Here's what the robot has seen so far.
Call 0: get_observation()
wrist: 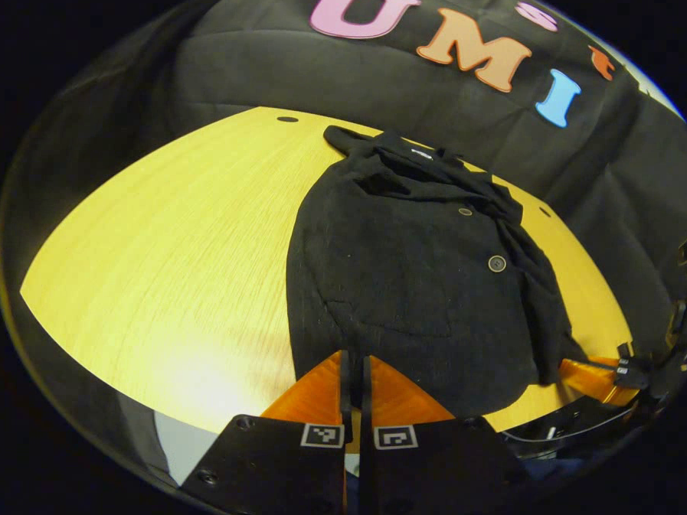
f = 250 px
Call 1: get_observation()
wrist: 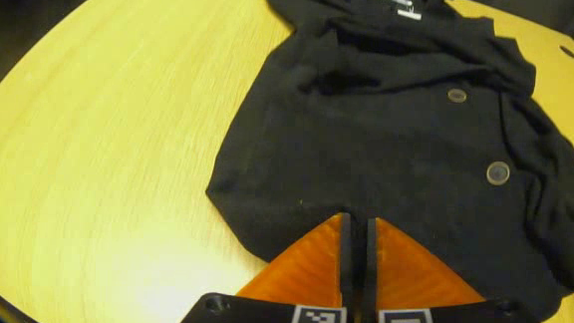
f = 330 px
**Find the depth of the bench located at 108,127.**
22.8 centimetres

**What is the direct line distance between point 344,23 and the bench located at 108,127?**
25.0 centimetres

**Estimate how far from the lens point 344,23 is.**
28.6 centimetres

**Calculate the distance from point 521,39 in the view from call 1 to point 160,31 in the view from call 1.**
62.3 centimetres

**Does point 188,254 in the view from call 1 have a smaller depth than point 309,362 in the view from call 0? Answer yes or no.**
no

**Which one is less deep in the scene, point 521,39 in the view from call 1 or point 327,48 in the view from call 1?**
point 327,48 in the view from call 1

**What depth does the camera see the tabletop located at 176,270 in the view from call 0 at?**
15.4 centimetres

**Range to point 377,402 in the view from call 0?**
8.8 centimetres

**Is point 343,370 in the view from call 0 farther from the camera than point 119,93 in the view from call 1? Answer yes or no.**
no

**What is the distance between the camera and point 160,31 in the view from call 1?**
30.3 centimetres

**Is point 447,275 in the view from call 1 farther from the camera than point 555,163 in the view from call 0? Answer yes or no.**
no

